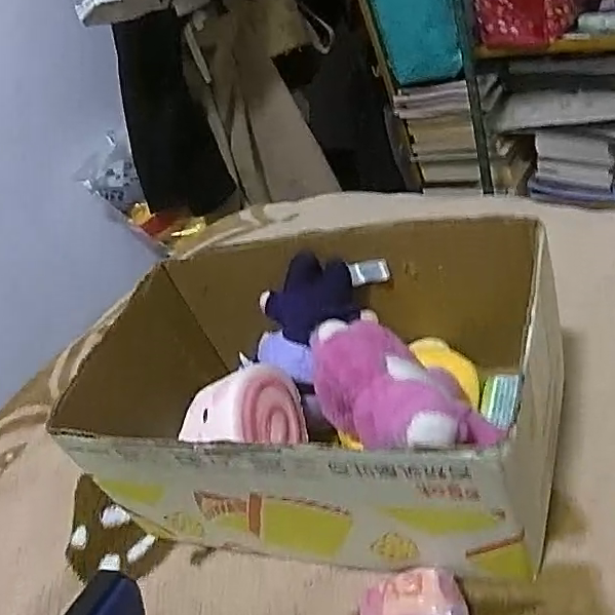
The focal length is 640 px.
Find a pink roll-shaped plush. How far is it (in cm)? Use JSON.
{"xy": [250, 417], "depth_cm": 31.2}
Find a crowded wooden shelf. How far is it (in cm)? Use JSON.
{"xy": [603, 46], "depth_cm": 90.7}
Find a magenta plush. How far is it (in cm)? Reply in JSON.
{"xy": [378, 394], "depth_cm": 25.8}
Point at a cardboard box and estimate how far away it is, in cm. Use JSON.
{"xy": [294, 508], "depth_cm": 28.8}
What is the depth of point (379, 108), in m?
1.222
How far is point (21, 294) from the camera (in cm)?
120.8
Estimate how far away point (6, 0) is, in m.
0.969
